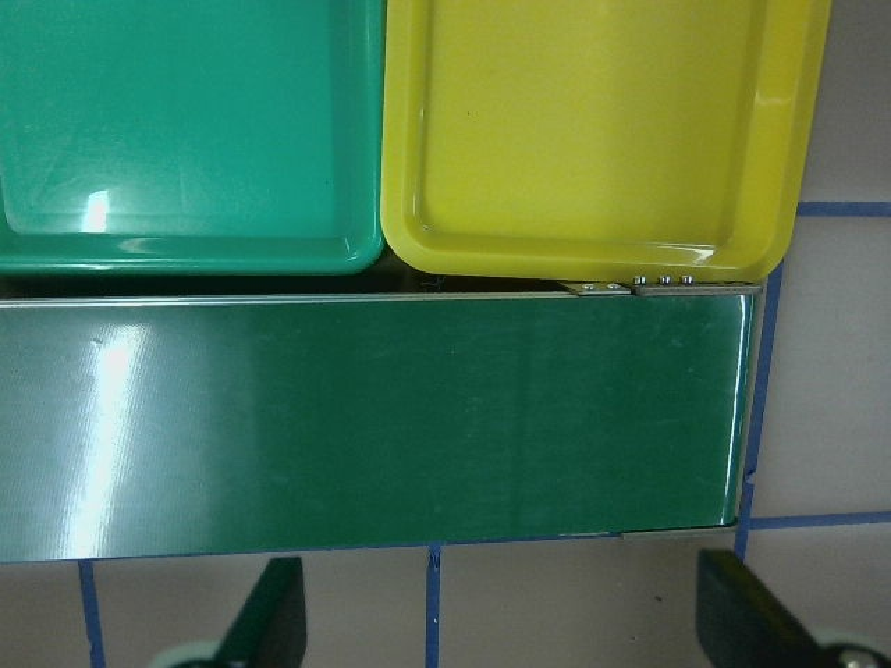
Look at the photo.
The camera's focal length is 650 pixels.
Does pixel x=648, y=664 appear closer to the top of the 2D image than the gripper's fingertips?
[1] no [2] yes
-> [1]
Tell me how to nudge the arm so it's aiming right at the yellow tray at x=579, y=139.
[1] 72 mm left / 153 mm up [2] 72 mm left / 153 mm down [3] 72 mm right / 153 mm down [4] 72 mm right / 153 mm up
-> [4]
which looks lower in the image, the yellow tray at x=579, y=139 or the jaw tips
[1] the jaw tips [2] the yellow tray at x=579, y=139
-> [1]
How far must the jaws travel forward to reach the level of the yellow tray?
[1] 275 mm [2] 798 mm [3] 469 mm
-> [1]
